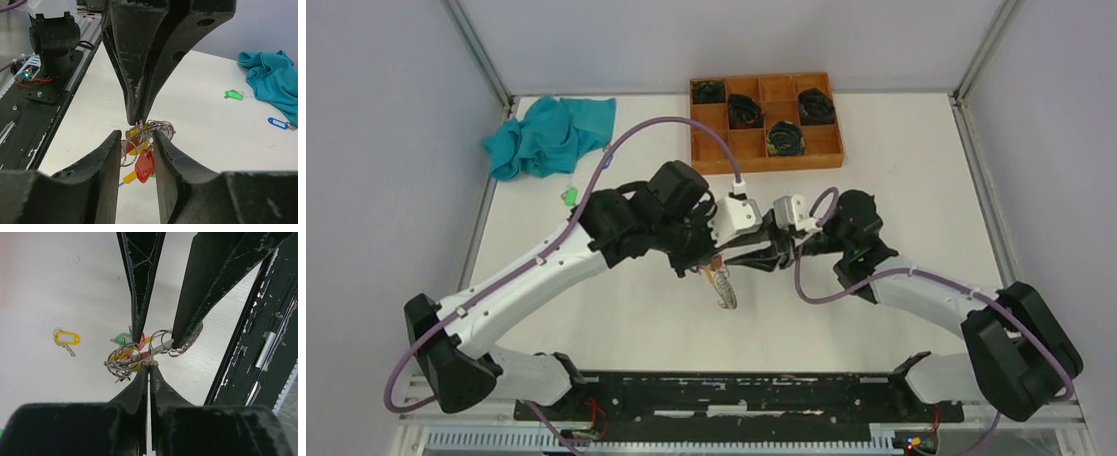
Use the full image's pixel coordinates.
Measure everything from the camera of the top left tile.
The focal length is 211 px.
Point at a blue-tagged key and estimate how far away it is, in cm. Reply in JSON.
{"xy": [276, 122], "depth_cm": 51.1}
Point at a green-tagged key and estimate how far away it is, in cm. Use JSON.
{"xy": [233, 94], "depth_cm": 55.3}
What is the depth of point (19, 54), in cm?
51.8
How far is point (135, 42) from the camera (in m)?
0.098
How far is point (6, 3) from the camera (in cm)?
67.4
